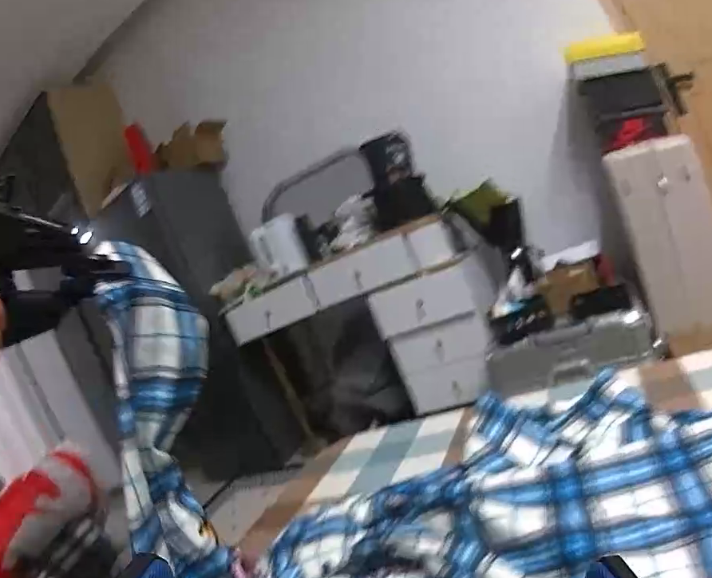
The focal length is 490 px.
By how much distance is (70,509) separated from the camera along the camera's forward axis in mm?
395

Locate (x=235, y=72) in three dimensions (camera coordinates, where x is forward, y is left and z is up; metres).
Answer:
(2.091, 0.549, 1.026)

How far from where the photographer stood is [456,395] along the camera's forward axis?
153.0cm

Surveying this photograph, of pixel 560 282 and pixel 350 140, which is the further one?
pixel 350 140

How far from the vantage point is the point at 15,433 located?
2.339 m

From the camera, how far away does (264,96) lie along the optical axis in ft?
6.765

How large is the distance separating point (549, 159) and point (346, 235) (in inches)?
30.88

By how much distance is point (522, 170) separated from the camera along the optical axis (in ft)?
5.652

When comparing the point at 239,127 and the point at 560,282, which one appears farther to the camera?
the point at 239,127

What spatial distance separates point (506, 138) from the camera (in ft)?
5.637

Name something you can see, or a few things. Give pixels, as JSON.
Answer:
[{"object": "checked pastel cover", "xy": [407, 436]}]

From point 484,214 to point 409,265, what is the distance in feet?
0.966

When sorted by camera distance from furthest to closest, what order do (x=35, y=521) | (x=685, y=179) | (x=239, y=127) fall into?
(x=239, y=127) → (x=685, y=179) → (x=35, y=521)

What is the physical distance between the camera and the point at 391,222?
157.8 centimetres

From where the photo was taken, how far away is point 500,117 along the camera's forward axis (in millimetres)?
1706

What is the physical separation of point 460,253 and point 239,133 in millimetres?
1214

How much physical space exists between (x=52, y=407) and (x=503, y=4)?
2993 mm

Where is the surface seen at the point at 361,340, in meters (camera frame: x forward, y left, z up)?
(1.885, -0.023, -0.198)
